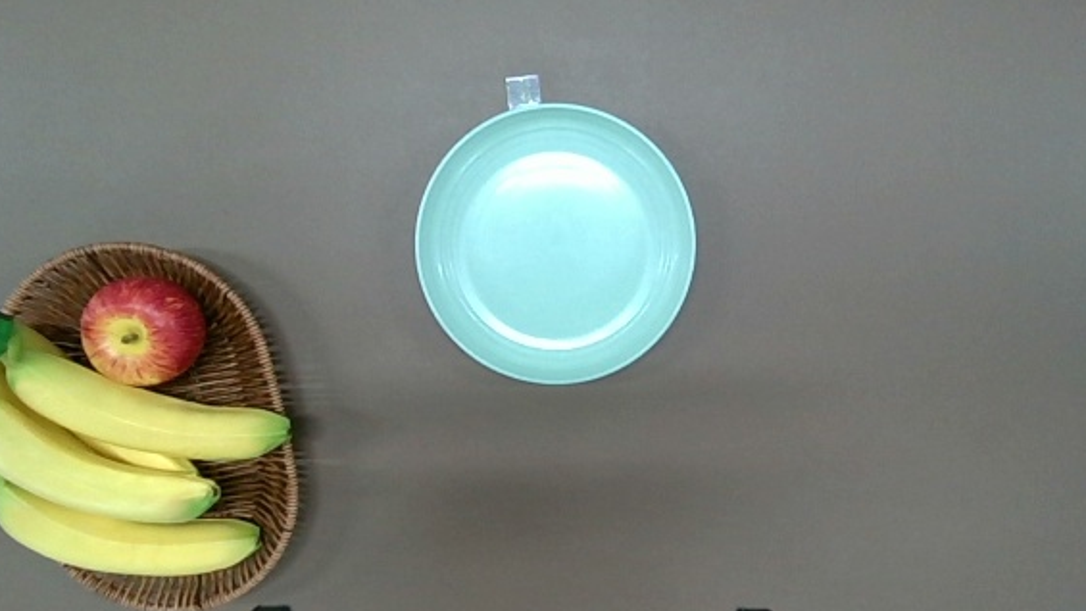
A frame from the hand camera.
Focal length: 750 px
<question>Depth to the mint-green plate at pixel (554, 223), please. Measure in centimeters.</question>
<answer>54.2 cm</answer>
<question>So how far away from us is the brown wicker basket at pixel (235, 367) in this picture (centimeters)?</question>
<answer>54.8 cm</answer>
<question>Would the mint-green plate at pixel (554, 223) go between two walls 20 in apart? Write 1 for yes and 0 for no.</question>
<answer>1</answer>
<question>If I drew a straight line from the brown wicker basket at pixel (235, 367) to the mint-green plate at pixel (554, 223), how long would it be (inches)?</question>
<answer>10.2 in</answer>
